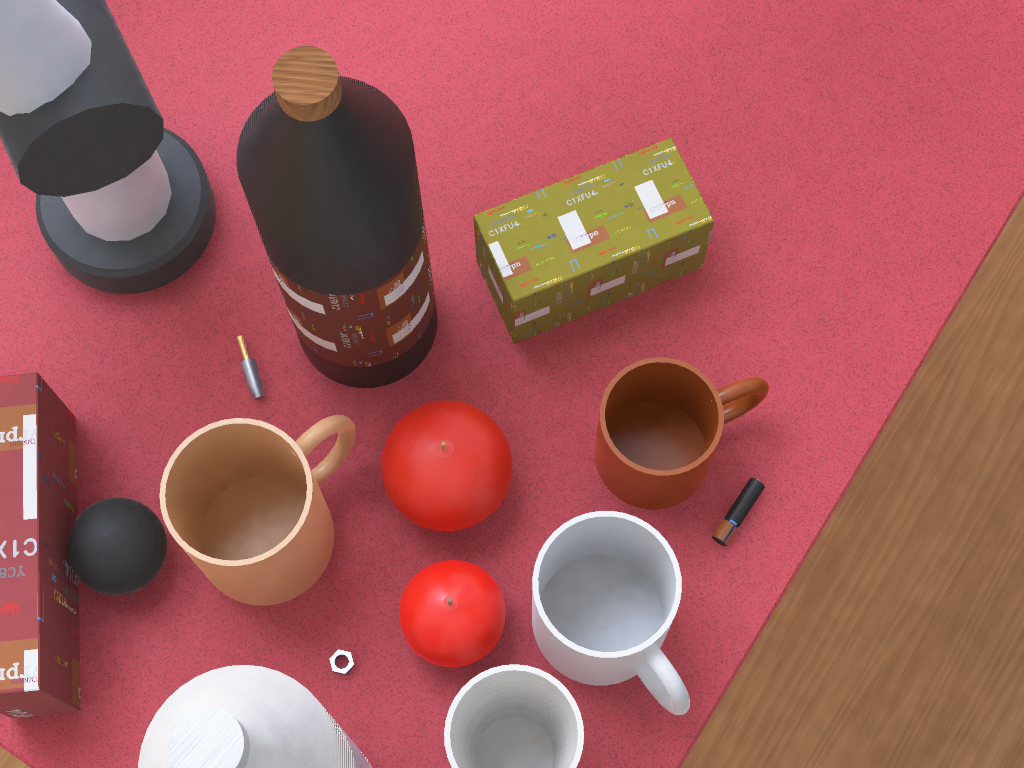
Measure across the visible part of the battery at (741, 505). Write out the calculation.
True span: about 4.5 cm
Edges: (718, 542), (759, 480)
Apparent span = sqrt((759 - 718)^2 + (542 - 480)^2) = 74 px
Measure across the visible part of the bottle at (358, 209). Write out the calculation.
True span: about 8.6 cm
Edges: (263, 244), (419, 187)
Apparent span = sqrt((419 - 263)^2 + (244 - 187)^2) = 166 px
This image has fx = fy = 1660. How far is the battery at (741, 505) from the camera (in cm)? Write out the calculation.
Distance = focal length * true span / apparent span = 1660 * 4.5 / 74 = 100.9 cm
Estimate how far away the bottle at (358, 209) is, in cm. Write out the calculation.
Distance = focal length * true span / apparent span = 1660 * 8.6 / 166 = 86.0 cm
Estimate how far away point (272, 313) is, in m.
1.041
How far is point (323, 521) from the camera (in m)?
0.942
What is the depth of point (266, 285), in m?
1.047
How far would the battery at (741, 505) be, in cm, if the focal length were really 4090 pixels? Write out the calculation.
Distance = focal length * true span / apparent span = 4090 * 4.5 / 74 = 248.7 cm
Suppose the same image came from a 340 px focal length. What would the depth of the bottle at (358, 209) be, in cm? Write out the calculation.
Distance = focal length * true span / apparent span = 340 * 8.6 / 166 = 17.6 cm
